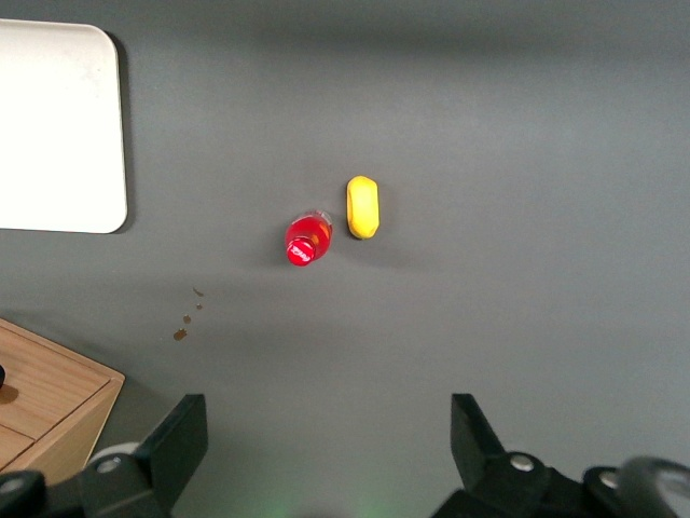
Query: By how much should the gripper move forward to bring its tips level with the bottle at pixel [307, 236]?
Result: Estimated 27.9 centimetres.
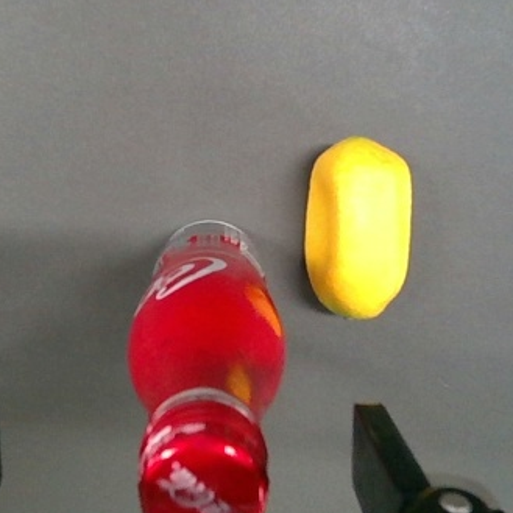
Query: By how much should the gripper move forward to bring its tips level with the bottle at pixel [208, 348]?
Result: Estimated 0.9 centimetres.
